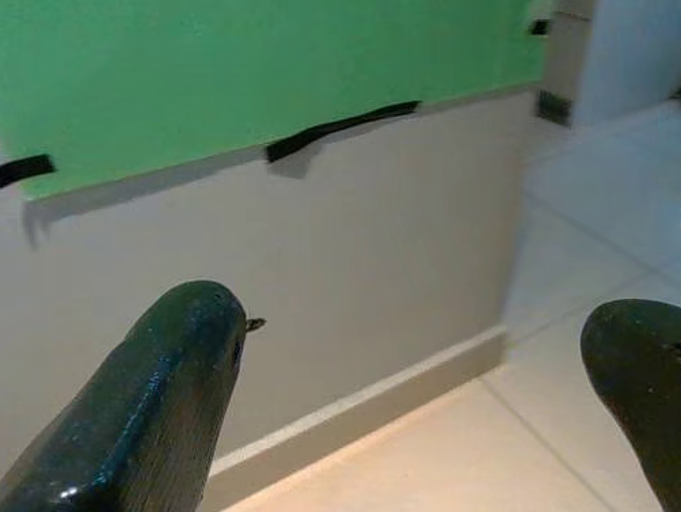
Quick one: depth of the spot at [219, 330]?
Depth: 88 mm.
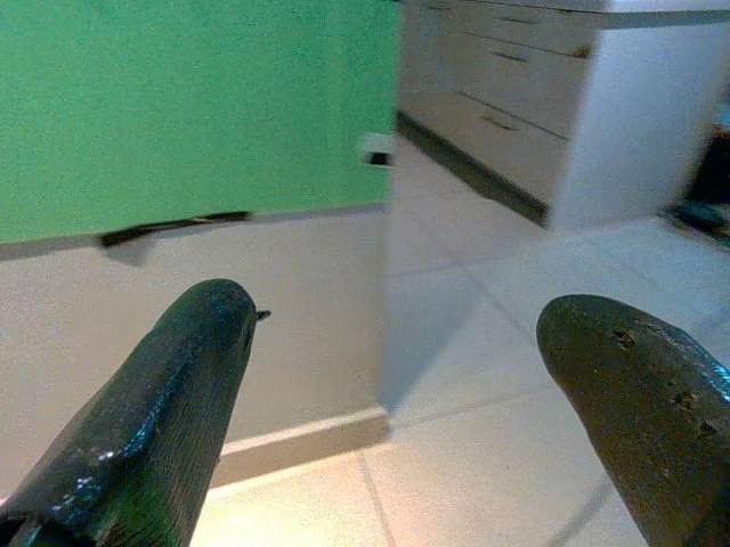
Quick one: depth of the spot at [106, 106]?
Depth: 502 mm.
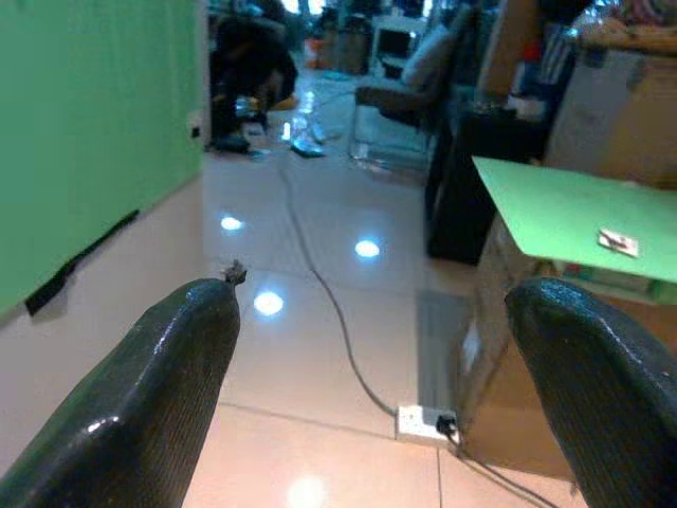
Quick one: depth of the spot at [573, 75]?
Depth: 1157 mm.
